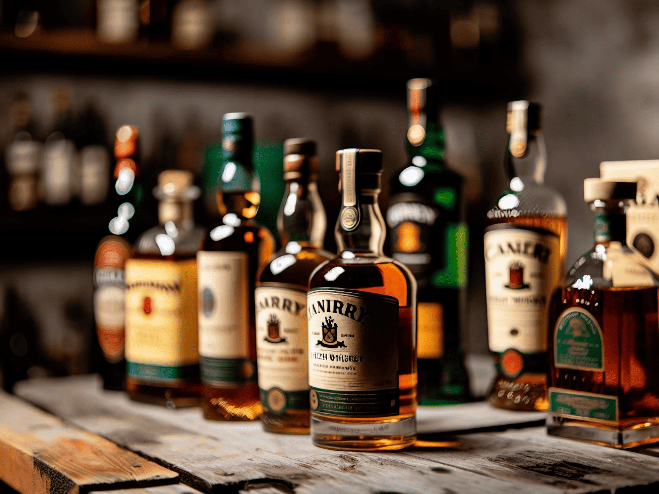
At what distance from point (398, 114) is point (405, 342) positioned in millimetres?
2451

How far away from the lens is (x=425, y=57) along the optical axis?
3075 millimetres

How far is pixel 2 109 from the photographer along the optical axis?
264 cm

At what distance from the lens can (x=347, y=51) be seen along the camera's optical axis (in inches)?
116

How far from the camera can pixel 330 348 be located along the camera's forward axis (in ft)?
2.89

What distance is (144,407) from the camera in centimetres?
121

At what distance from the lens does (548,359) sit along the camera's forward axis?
927 millimetres

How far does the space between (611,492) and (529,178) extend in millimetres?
530

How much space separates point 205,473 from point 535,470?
12.1 inches

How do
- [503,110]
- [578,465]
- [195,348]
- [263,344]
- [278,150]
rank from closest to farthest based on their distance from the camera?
[578,465] → [263,344] → [195,348] → [278,150] → [503,110]

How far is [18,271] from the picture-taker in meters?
2.71

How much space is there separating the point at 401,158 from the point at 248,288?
2.23 m

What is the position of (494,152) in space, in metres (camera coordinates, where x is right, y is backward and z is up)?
(0.67, -3.43, 0.38)

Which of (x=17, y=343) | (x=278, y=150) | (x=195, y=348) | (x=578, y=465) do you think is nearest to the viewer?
(x=578, y=465)

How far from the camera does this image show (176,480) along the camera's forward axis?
805 mm

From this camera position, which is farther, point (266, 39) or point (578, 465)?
point (266, 39)

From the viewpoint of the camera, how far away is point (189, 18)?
9.08ft

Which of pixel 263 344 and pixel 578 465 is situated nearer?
pixel 578 465

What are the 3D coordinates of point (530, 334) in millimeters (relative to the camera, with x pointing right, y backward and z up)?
(258, -1081, -112)

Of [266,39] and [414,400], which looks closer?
[414,400]

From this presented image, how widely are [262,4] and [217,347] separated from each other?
223 cm

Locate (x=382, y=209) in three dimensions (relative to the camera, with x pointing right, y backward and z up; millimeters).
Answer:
(189, -3045, 135)

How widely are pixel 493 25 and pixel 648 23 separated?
2.48 feet
